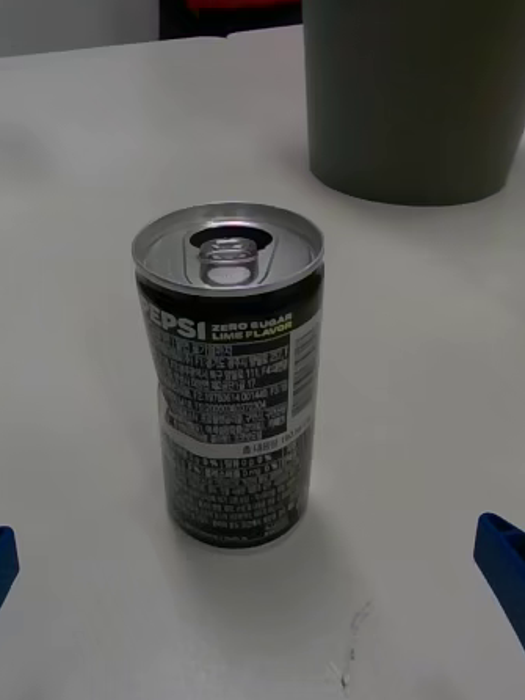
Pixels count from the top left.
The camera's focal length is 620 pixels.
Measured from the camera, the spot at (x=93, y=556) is 200mm away.
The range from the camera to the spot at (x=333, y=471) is 237mm.
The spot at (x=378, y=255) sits 385mm from the camera.
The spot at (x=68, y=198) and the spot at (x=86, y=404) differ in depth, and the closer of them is the spot at (x=86, y=404).
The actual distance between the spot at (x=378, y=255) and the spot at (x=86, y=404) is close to 207mm.
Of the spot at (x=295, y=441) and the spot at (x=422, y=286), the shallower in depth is the spot at (x=295, y=441).
